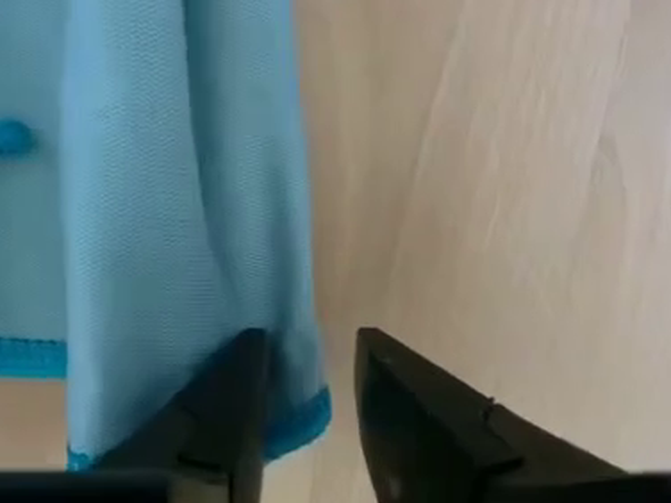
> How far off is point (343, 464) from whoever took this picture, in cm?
The depth is 12.8 centimeters.
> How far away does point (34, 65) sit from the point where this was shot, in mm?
Somewhere near 106 millimeters.
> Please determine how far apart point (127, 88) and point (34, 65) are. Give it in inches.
Best guess: 0.9 inches.
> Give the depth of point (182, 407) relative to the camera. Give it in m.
The depth is 0.069 meters.
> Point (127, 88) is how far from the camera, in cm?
Maybe 9.9 centimeters.
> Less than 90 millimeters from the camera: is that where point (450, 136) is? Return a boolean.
False
